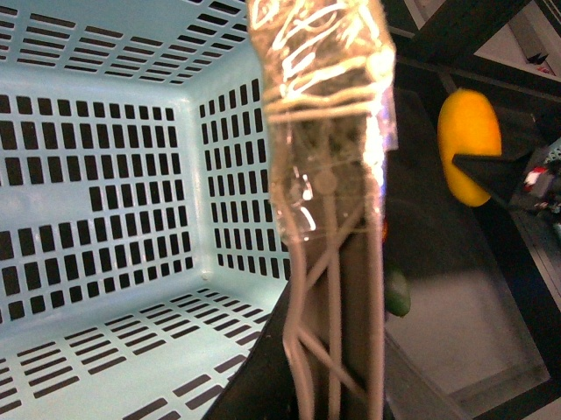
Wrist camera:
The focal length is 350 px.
How far does the camera sit from the spot at pixel (30,261)? Approximately 26.9cm.
How far does the camera sit from the spot at pixel (222,306)? Approximately 30.6cm.
How far does the camera sit from the spot at pixel (77,328)? Approximately 28.4cm.
How far does the camera sit from the spot at pixel (241,307)? Approximately 30.2cm.
How far does the camera sit from the spot at pixel (237,33)? Approximately 26.2cm.
How far does the camera sit from the spot at pixel (100,378)? Approximately 22.5cm.
For this image, determine the depth of the spot at pixel (127,187). Maybe 31.7cm.
What's the as-the-crow-flies distance from the spot at pixel (127,187) to the spot at pixel (100,378)? Somewhere around 16.2cm.
